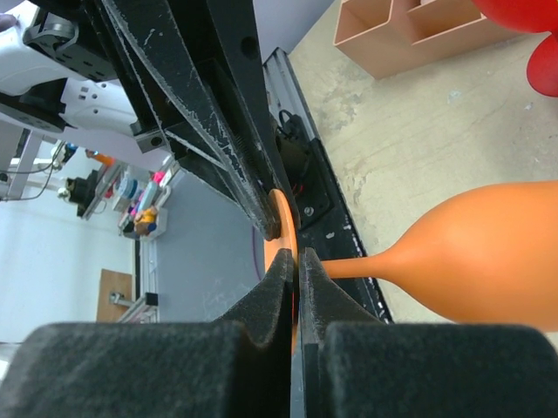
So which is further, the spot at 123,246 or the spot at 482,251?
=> The spot at 123,246.
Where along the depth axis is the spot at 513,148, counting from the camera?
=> 351 millimetres.
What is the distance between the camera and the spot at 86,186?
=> 1621 millimetres.
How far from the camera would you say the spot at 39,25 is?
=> 278 millimetres.
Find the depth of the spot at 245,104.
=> 165 millimetres.
